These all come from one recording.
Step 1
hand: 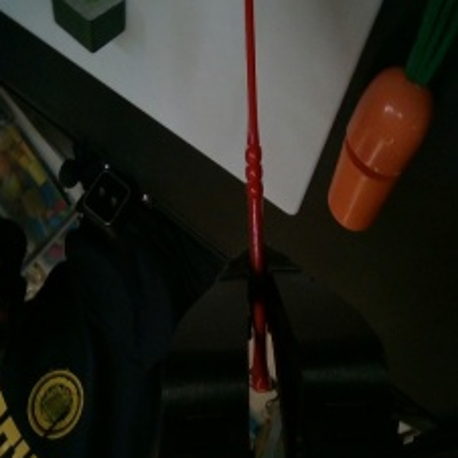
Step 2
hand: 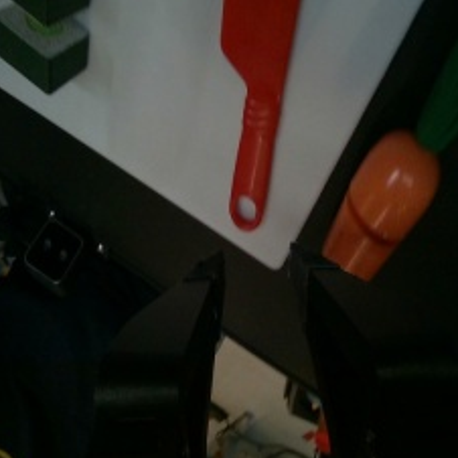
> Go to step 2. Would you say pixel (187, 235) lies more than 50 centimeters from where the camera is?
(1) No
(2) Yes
1
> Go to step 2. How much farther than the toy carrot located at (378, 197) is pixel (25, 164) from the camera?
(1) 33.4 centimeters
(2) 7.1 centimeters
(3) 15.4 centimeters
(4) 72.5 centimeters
3
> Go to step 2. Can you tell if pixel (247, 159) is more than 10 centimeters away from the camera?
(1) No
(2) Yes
2
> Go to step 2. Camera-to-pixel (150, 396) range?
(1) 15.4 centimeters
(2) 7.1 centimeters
2
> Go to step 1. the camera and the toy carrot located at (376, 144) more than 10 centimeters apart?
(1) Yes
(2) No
1
